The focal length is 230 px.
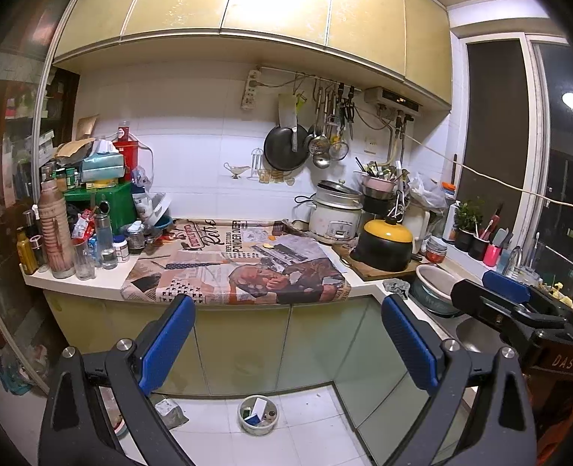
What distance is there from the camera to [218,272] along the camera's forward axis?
0.732 m

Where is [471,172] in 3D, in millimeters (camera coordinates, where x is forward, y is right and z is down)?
(913, 995, -327)

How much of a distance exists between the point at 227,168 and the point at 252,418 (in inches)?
44.69

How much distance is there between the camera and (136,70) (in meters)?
0.696

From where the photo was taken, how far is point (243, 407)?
2.627 feet

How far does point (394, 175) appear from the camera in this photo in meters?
1.064

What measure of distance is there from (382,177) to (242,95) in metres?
0.775

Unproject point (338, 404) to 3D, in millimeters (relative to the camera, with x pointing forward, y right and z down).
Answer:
(961, 279, 920)

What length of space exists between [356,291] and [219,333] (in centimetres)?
49.7

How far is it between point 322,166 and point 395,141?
49.8 centimetres

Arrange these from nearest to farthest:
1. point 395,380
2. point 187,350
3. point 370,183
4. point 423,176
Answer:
1. point 395,380
2. point 187,350
3. point 423,176
4. point 370,183

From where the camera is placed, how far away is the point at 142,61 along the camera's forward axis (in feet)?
2.185

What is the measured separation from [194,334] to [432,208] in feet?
3.653

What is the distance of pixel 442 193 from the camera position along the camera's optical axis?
0.912 m

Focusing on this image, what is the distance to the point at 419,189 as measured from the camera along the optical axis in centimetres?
88.8

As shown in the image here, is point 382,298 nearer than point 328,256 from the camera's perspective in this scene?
Yes

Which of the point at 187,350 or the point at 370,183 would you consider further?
the point at 370,183

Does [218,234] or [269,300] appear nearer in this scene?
[269,300]

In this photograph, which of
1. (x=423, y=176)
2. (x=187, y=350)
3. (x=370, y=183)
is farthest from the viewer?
(x=370, y=183)

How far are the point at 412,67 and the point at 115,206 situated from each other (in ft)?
4.487

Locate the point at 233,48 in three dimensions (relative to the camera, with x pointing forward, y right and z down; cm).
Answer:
(66.9, -20.9, -71.7)

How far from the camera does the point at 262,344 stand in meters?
0.777

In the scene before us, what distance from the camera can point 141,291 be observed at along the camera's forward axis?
0.561 meters
